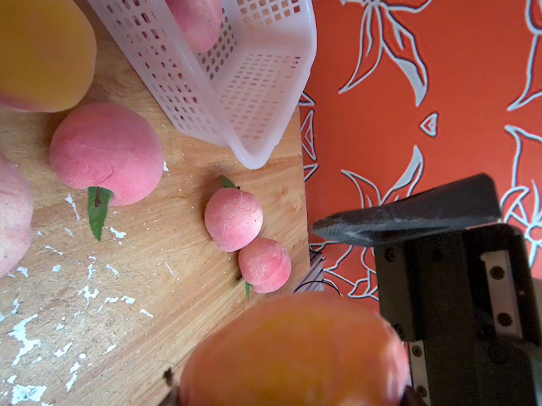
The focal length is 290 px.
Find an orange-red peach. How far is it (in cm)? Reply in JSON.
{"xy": [297, 382], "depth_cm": 7.2}
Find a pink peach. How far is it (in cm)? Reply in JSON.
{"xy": [195, 16], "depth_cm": 25.7}
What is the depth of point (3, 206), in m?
0.15
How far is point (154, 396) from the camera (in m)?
0.33
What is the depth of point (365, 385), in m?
0.07
